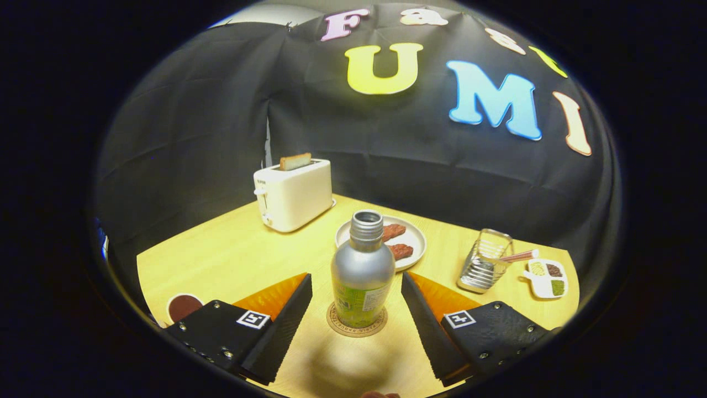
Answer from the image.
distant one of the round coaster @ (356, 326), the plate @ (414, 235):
The plate
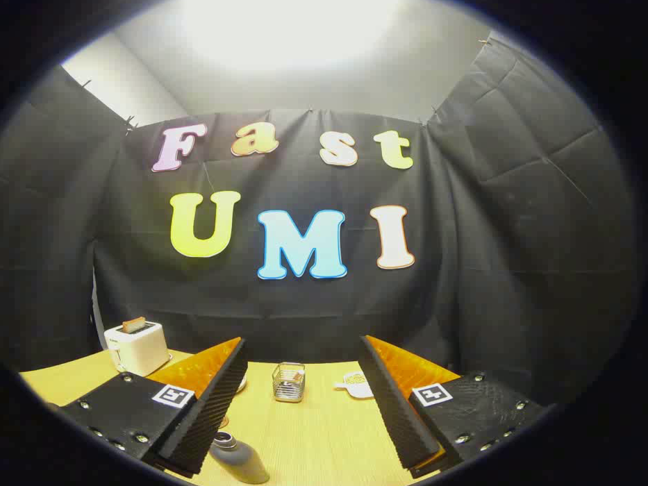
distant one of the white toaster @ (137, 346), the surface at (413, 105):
The surface at (413, 105)
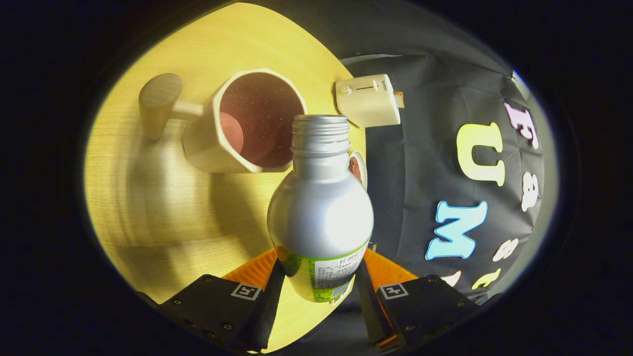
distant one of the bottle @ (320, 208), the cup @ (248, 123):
The cup
